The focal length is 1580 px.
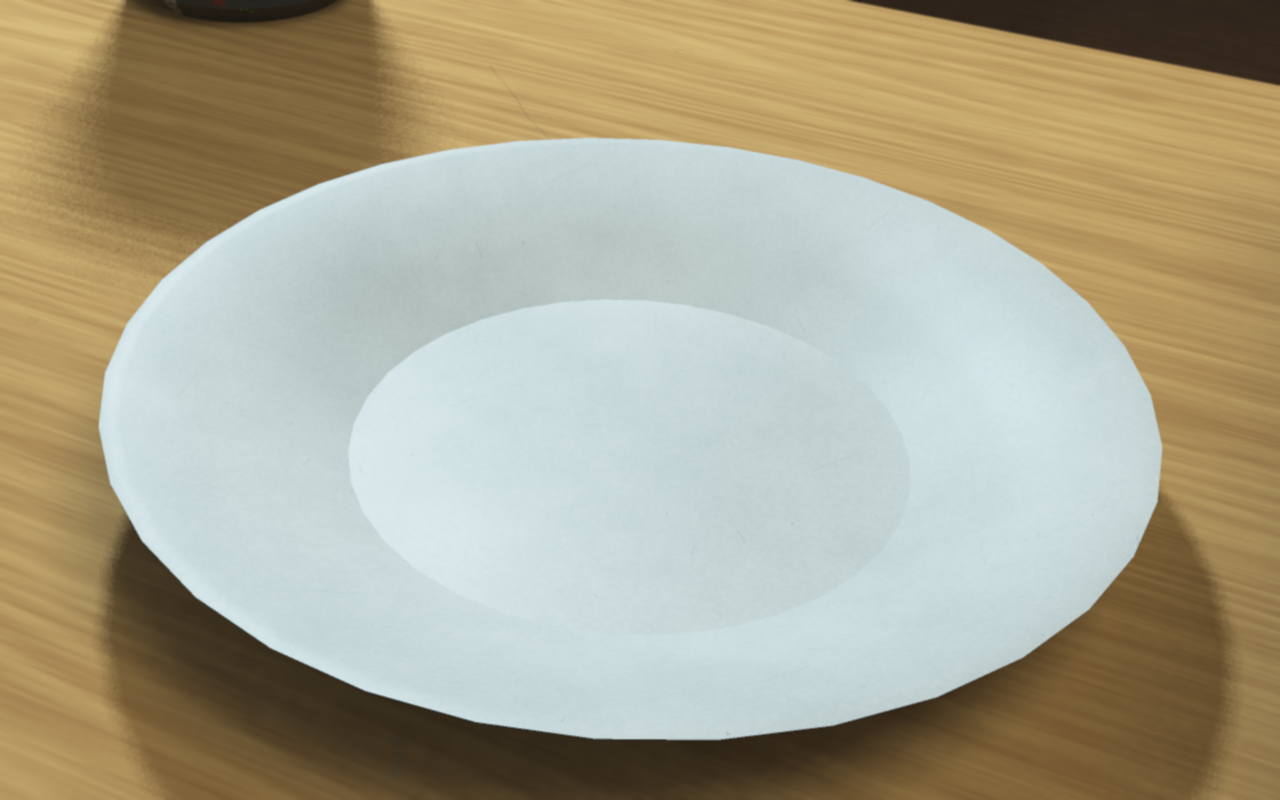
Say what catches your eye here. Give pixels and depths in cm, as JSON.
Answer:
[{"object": "plate", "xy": [630, 439], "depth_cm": 26.4}]

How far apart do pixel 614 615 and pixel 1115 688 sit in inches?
2.86

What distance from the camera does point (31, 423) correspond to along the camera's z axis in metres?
0.267

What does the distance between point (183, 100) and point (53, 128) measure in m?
0.031

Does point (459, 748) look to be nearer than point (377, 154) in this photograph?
Yes

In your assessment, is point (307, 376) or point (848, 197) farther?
point (848, 197)

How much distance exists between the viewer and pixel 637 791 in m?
0.207

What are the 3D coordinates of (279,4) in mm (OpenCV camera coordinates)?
(-94, -103, 412)

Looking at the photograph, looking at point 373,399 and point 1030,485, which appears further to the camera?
point 373,399

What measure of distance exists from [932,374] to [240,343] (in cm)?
11.9

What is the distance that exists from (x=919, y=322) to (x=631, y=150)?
71 mm

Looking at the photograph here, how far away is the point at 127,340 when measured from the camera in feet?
0.825

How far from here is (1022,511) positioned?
23.9 cm

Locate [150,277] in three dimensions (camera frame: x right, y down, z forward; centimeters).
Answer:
(-9.5, -2.4, 30.8)

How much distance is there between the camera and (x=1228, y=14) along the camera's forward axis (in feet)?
9.222

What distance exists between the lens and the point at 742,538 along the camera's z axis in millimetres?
244

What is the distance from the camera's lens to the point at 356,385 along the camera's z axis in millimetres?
271

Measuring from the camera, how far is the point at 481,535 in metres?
0.242
